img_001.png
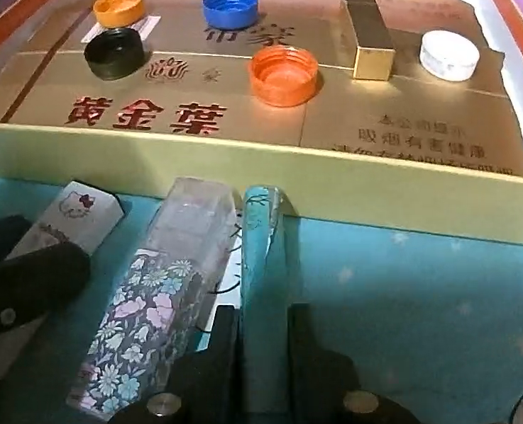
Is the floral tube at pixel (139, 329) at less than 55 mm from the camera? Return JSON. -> {"estimate": false}
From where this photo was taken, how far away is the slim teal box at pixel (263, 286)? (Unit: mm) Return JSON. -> {"estimate_mm": 114}
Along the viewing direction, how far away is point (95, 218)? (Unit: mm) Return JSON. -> {"estimate_mm": 144}
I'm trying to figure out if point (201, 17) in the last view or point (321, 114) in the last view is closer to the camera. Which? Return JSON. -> {"estimate": "point (321, 114) in the last view"}
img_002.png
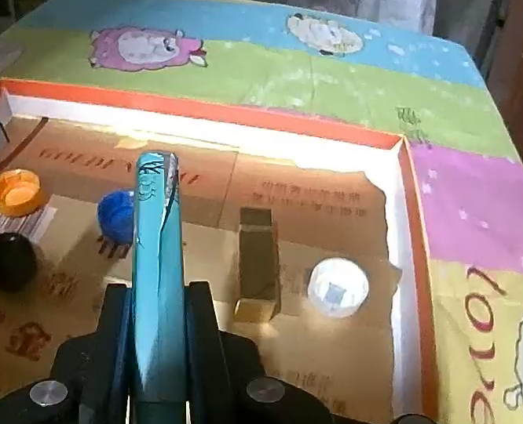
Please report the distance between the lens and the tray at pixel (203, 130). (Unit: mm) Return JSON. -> {"estimate_mm": 328}
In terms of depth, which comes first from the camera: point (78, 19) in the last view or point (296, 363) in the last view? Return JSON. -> {"estimate": "point (296, 363) in the last view"}
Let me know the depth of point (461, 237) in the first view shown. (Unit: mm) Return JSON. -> {"estimate_mm": 144}
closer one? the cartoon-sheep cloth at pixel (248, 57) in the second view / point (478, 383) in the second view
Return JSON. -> {"estimate": "point (478, 383) in the second view"}
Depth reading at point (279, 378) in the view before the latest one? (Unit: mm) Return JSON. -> {"estimate_mm": 100}
